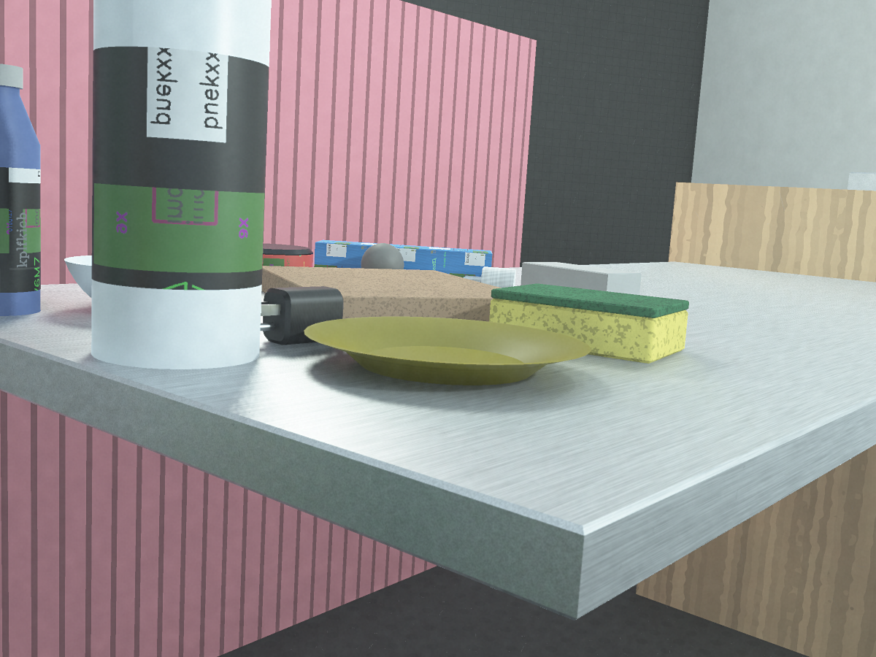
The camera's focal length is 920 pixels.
Looking at this photo, is the plate at (447,348) or the charger at (496,277) farther from where the picture was taken?
Answer:
The charger.
distance from camera to the sponge at (598,319) in m?
Answer:
0.573 meters.
How far away does the point at (201,282) sit from the point where this was shot in m?
Answer:
0.457 meters.
Compute the depth of the point at (150,141) in camera coordinates. Report lengths in m.
Answer:
0.441 meters.
Tell me how far into the scene the point at (834,336) sits, measured from the camera. Report lengths in m.
Answer:
0.741 meters.
